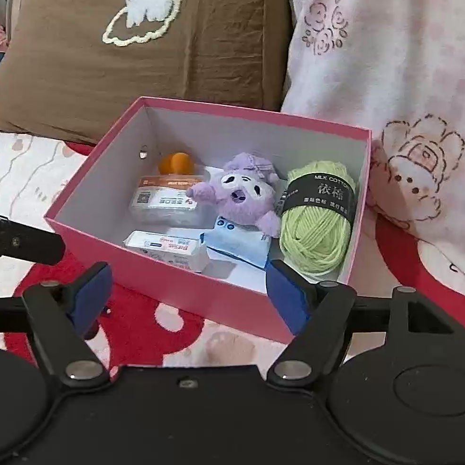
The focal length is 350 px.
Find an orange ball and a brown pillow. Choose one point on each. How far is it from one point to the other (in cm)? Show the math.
Orange ball: at (177, 162), depth ≈ 45.0 cm
Brown pillow: at (63, 83), depth ≈ 55.1 cm
Difference across the image ≈ 24.2 cm
Depth difference = 55.1 - 45.0 = 10.1 cm
Distance = √(difference across the image² + depth difference²) = √(24.2² + 10.1²) = 26.2 cm
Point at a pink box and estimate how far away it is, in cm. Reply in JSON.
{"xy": [89, 214], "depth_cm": 39.6}
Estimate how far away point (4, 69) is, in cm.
64.4
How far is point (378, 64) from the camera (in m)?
0.302
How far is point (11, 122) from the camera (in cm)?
63.9
